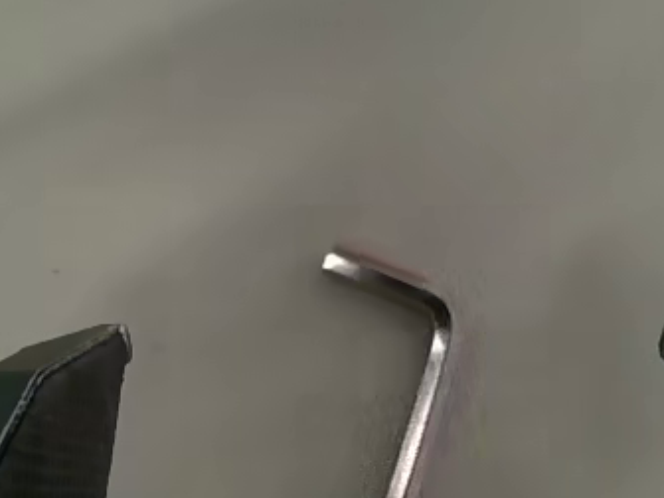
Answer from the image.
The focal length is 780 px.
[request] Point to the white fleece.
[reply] Not in frame.
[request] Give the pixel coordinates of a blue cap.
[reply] Not visible.
[request] Need depth of the spot at pixel x=80, y=352 from the camera. (Unit: cm) Just the number.
[reply] 8.2
[request] Locate the loose hex key with one point.
[reply] x=406, y=463
